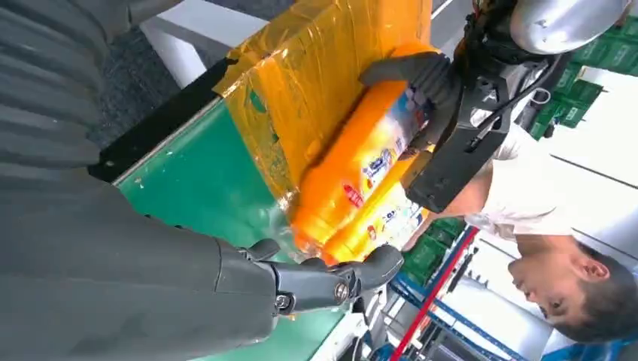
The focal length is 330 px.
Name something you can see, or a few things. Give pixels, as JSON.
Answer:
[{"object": "bottle", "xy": [353, 172]}, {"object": "sheet", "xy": [316, 83]}]

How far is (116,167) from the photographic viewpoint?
8.88 inches

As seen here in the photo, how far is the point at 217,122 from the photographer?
26.0 cm

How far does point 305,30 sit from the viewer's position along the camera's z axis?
27.9 centimetres
